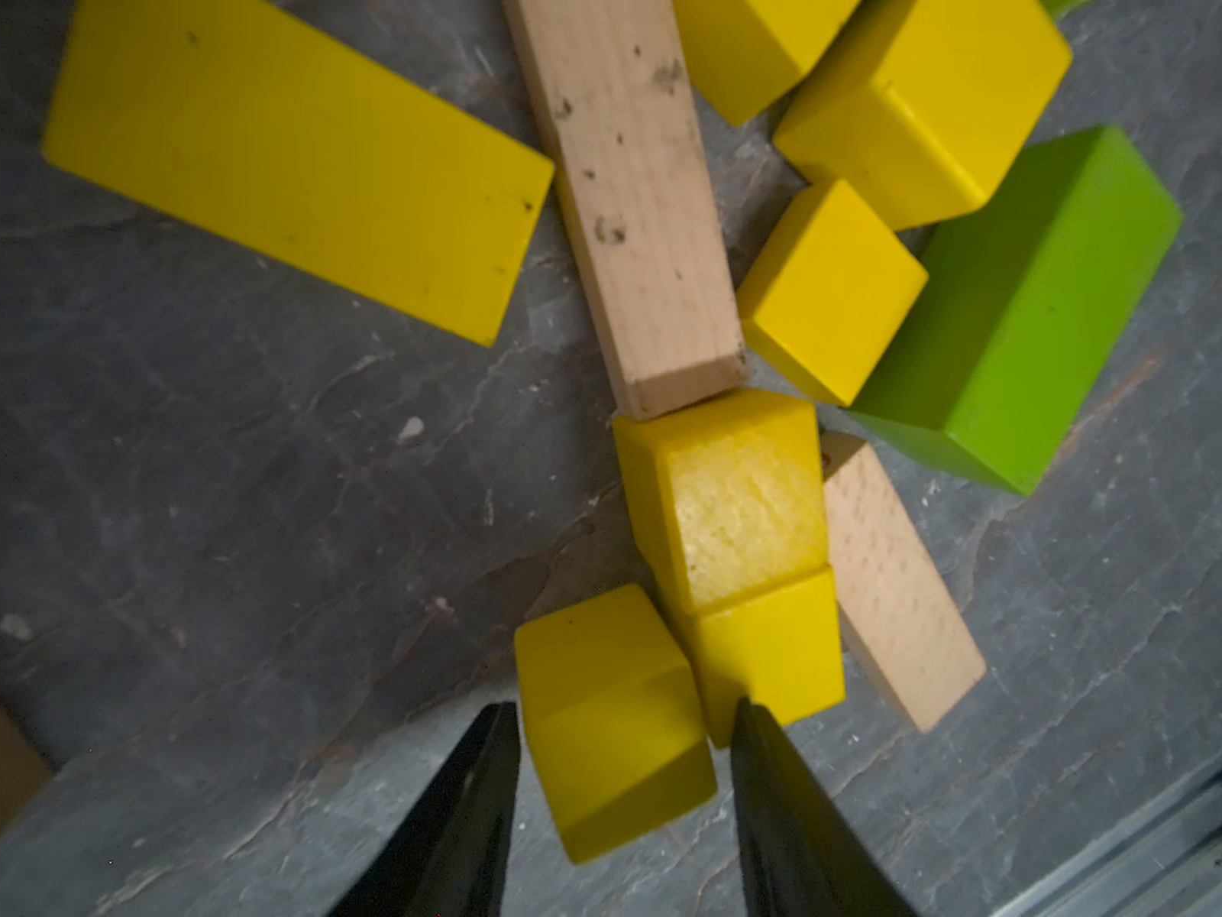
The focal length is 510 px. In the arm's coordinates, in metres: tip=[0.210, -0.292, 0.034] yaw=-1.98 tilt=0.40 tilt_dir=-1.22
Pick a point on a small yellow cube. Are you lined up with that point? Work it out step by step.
Small yellow cube: at (609, 695)
Going straight down, the gripper lands at: (618, 735)
Gap right in the picture ≈ -0.003 m
Gap up in the picture ≈ 0.013 m
Picture right, in the arm's axes = (cos(yaw), sin(yaw)) = (cos(-1.98), sin(-1.98)) = (-0.398, -0.917)
Picture up, in the arm's axes = (-sin(yaw), cos(yaw)) = (0.917, -0.398)
Move = gap right × picture right + gap up × picture up = -0.003 × (-0.398, -0.917) + 0.013 × (0.917, -0.398) = (0.013, -0.002) m
Goal = tip + move = (0.210, -0.292) + (0.013, -0.002) = (0.223, -0.294) m
Length of the move = √(0.013² + (-0.002)²) = 0.013 m
Lined up (within 0.02 m)? 0.013 < 0.02, so yes
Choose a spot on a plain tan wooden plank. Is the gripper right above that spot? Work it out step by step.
Plain tan wooden plank: at (604, 68)
Going straight down, the gripper lands at: (618, 735)
Gap right in the picture ≈ 0.000 m
Gap up in the picture ≈ 0.107 m
Picture right, in the arm's axes = (cos(yaw), sin(yaw)) = (cos(-1.98), sin(-1.98)) = (-0.398, -0.917)
Picture up, in the arm's axes = (-sin(yaw), cos(yaw)) = (0.917, -0.398)
Move = gap right × picture right + gap up × picture up = 0.000 × (-0.398, -0.917) + 0.107 × (0.917, -0.398) = (0.098, -0.043) m
Goal = tip + move = (0.210, -0.292) + (0.098, -0.043) = (0.308, -0.335) m
Length of the move = √(0.098² + (-0.043)²) = 0.107 m
Lined up (within 0.02 m)? 0.107 ≥ 0.02, so no
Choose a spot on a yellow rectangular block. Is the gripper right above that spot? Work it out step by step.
Yellow rectangular block: at (217, 112)
Going straight down, the gripper lands at: (618, 735)
Gap right in the picture ≈ -0.054 m
Gap up in the picture ≈ 0.097 m
Picture right, in the arm's axes = (cos(yaw), sin(yaw)) = (cos(-1.98), sin(-1.98)) = (-0.398, -0.917)
Picture up, in the arm's axes = (-sin(yaw), cos(yaw)) = (0.917, -0.398)
Move = gap right × picture right + gap up × picture up = -0.054 × (-0.398, -0.917) + 0.097 × (0.917, -0.398) = (0.110, 0.011) m
Goal = tip + move = (0.210, -0.292) + (0.110, 0.011) = (0.320, -0.281) m
Length of the move = √(0.110² + 0.011²) = 0.111 m
Lined up (within 0.02 m)? 0.111 ≥ 0.02, so no
